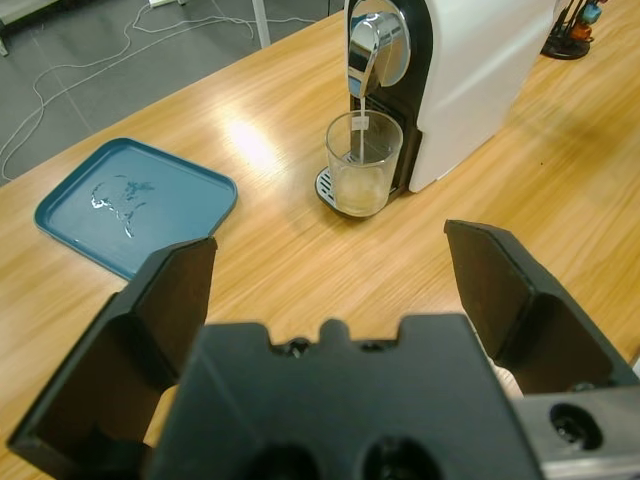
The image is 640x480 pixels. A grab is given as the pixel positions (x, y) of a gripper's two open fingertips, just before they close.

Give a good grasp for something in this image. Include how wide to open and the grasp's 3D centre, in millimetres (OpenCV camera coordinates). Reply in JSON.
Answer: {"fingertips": [[152, 169], [176, 144]], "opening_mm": 52, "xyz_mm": [-232, -147, 424]}

